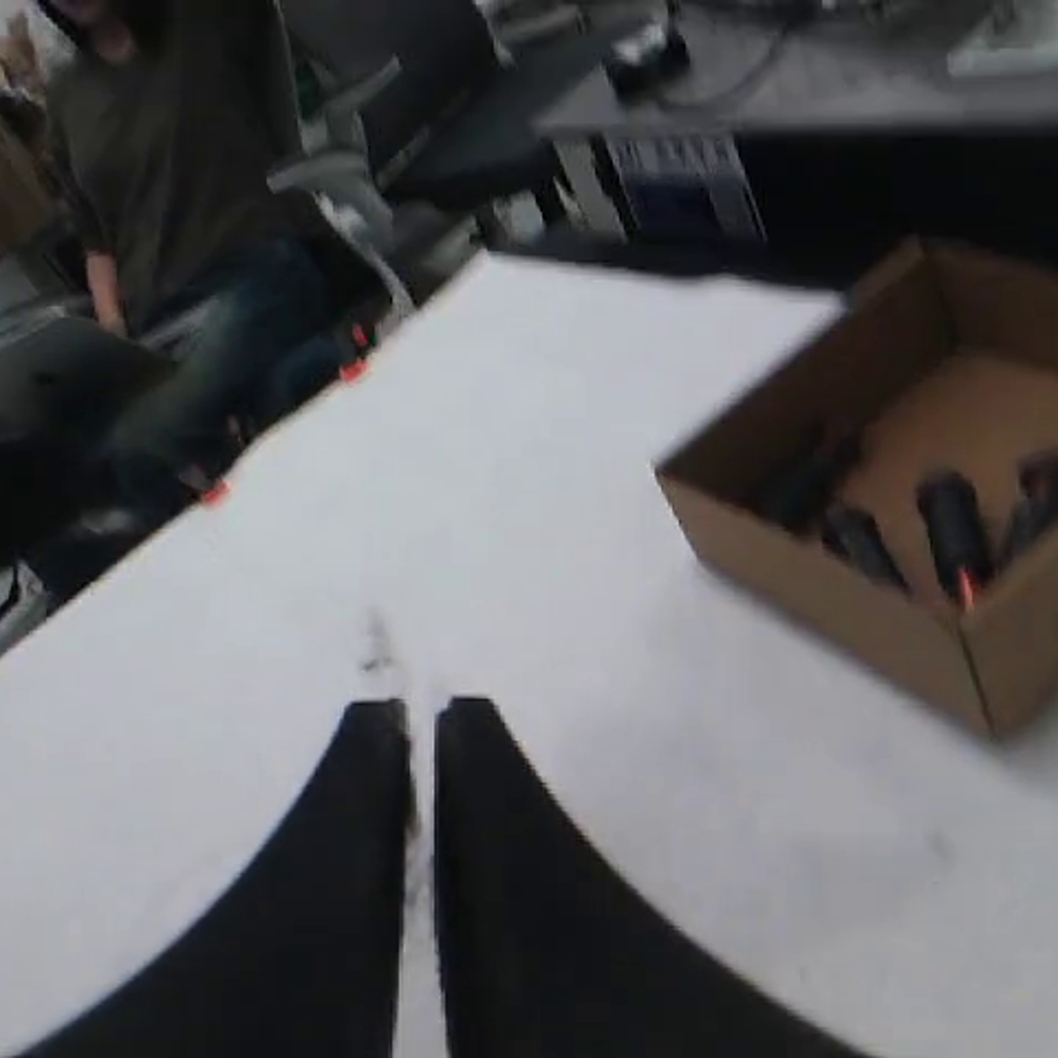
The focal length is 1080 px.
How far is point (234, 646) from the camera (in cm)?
58.0
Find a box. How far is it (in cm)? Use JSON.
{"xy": [964, 358], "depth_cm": 46.8}
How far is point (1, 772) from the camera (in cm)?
59.0
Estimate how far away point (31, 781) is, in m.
0.57
